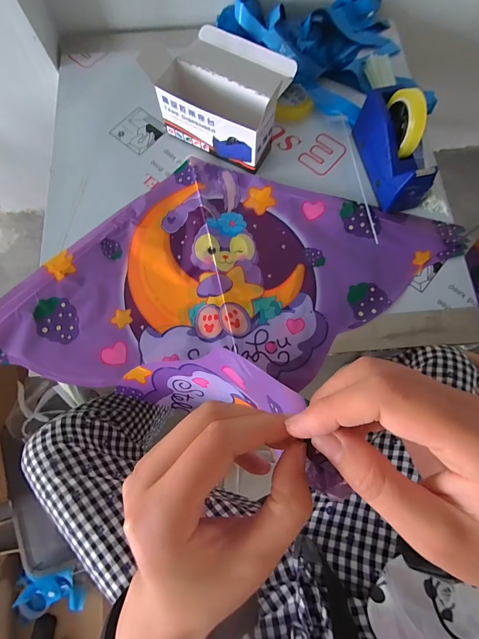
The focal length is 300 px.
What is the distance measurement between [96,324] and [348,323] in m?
0.446

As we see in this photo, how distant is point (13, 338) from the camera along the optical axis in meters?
0.530

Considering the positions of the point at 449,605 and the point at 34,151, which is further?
the point at 34,151

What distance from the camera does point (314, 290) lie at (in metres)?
0.550

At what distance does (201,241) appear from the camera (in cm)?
56.5

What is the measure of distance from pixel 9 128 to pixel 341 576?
1249mm

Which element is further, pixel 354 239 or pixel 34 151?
pixel 34 151

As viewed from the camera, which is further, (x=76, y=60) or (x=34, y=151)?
(x=34, y=151)

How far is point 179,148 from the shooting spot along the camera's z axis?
2.077ft

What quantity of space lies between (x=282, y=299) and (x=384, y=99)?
15.76 inches

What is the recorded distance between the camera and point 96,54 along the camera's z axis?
27.67 inches

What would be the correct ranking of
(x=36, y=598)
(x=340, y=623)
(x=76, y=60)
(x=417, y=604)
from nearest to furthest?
(x=340, y=623) < (x=417, y=604) < (x=76, y=60) < (x=36, y=598)

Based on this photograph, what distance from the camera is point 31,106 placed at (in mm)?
810

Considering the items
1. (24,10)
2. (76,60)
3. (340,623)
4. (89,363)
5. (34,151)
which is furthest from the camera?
(34,151)

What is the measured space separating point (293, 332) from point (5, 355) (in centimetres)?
50.0

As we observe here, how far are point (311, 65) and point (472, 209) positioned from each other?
2.812 feet

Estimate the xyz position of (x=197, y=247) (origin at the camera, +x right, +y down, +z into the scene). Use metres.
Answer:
(-0.078, -0.135, 0.564)

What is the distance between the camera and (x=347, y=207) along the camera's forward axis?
582mm

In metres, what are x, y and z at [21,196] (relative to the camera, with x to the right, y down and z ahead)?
(-0.759, -0.429, 1.055)

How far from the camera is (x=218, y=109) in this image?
0.562 metres

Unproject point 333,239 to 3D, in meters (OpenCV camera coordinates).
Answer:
(0.178, -0.152, 0.574)

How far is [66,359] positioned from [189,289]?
24.4cm

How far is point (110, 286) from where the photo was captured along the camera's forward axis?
55.5 centimetres
